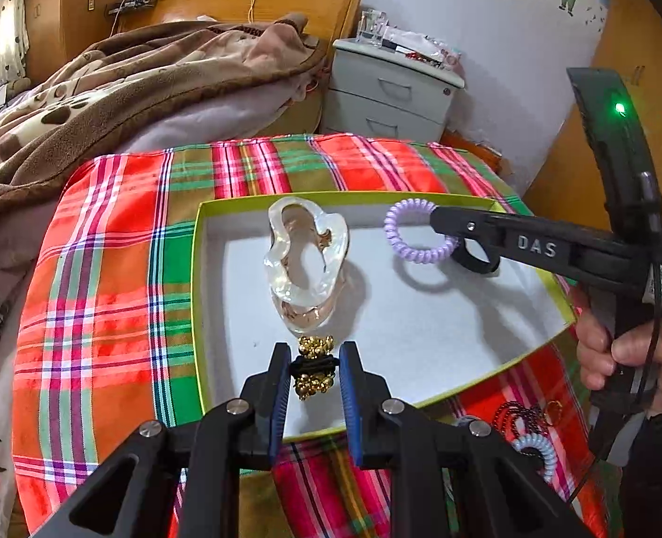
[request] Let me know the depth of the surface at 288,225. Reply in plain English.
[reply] Roughly 19.8 cm from the viewpoint.
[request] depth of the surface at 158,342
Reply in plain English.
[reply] Its depth is about 14.2 cm.
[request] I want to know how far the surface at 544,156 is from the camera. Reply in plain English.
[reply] Somewhere near 105.5 cm.
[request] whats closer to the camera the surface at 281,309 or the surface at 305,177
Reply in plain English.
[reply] The surface at 281,309 is in front.
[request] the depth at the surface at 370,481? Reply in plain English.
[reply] I'd estimate 12.0 cm.
